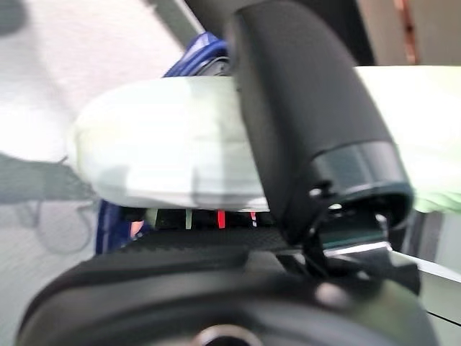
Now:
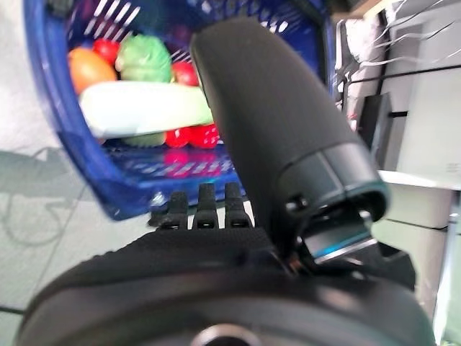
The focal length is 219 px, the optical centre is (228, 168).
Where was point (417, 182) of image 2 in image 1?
[459, 278]
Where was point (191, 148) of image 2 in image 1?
hidden
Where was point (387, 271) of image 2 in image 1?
on the gripper
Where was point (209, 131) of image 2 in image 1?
hidden
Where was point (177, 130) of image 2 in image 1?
hidden
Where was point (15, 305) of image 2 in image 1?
out of view
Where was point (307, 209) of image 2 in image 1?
on the gripper
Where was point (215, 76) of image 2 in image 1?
on the gripper
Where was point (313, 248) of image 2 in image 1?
moved
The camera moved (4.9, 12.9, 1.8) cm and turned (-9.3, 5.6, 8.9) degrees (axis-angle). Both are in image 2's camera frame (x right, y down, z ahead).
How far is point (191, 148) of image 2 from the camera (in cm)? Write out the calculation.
Same point in image 1: hidden, so can't triangulate
Depth ≈ 50.1 cm
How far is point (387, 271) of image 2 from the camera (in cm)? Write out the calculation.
Same point in image 1: it moves with the camera, so can't triangulate
Depth ≈ 5.3 cm
